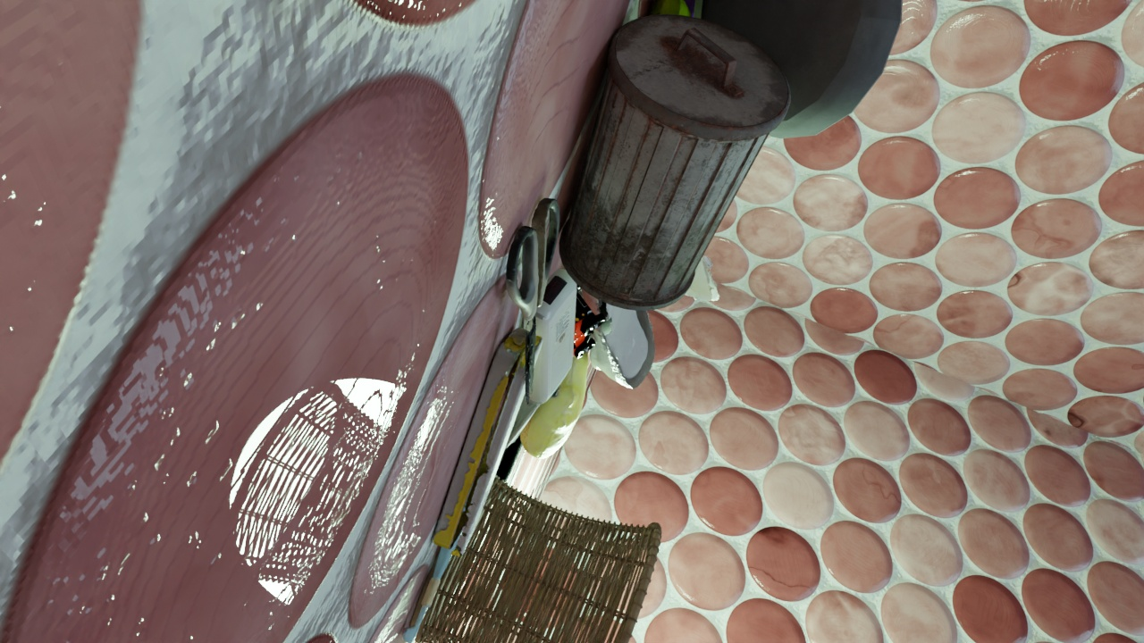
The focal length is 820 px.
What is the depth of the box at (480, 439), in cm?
68.9
